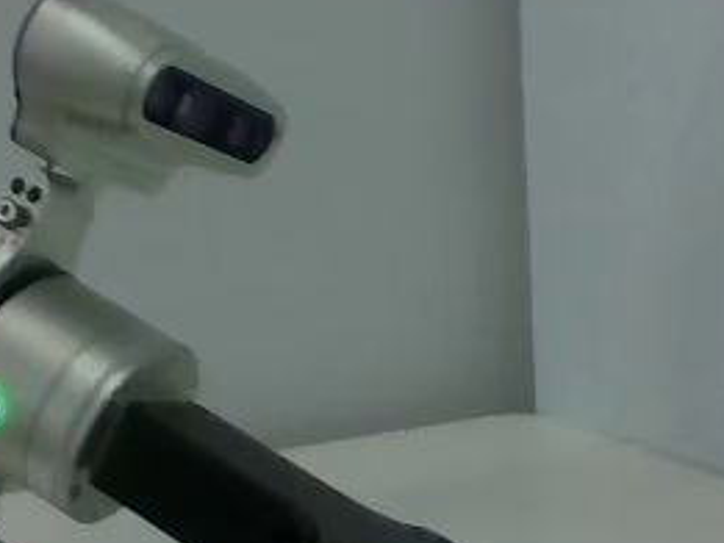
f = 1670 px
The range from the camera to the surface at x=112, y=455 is 439 millimeters.
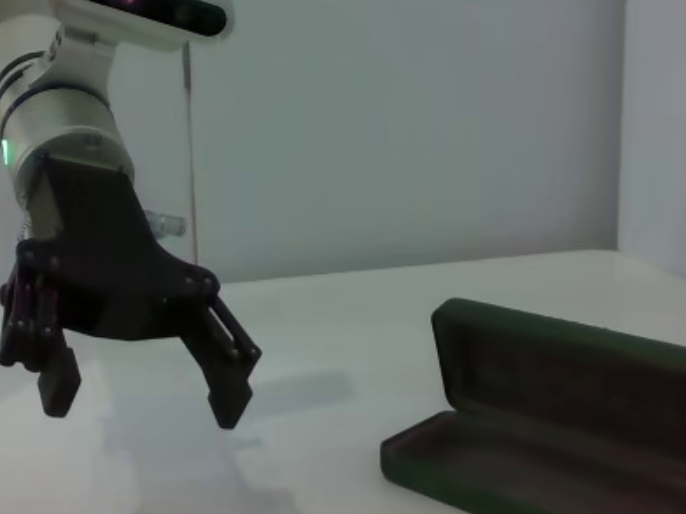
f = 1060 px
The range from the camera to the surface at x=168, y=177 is 828 millimeters.
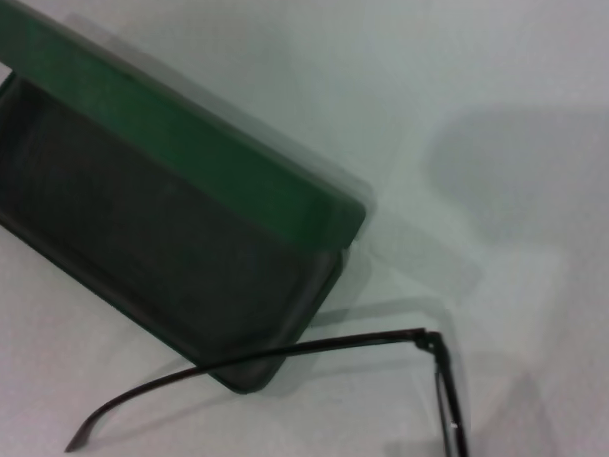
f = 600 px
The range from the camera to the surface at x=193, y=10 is 288 millimeters.
